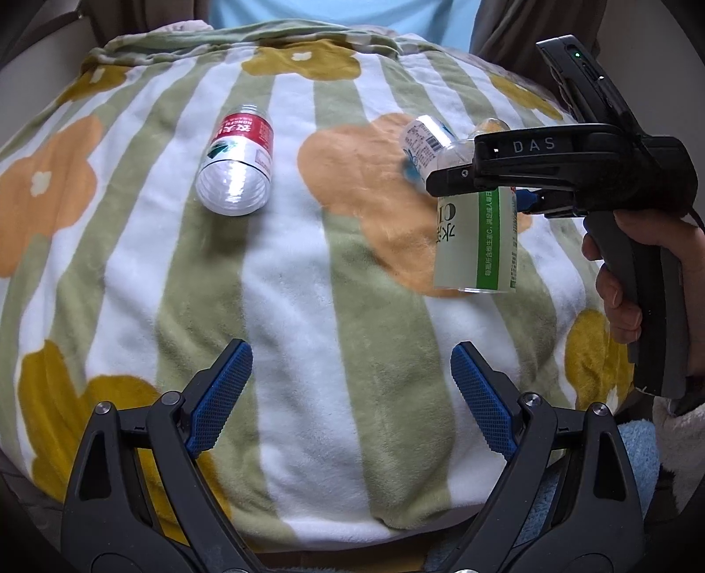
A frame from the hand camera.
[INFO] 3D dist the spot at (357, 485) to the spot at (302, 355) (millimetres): 112
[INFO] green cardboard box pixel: Not visible.
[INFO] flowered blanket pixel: (309, 287)
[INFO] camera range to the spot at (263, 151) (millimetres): 233
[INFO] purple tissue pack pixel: Not in this picture.
